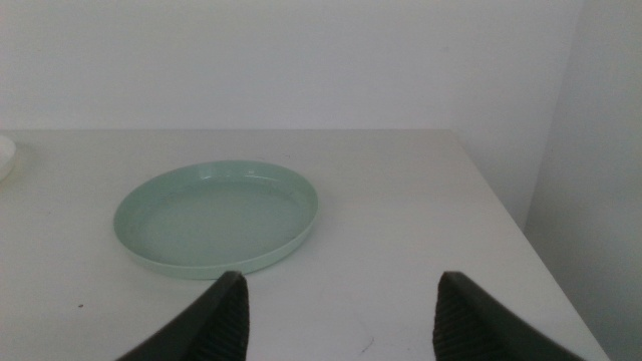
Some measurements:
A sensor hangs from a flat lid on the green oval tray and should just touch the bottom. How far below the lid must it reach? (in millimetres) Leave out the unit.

17

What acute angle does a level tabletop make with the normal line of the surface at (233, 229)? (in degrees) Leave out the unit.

90

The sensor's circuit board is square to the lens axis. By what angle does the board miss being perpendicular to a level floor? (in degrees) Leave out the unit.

29

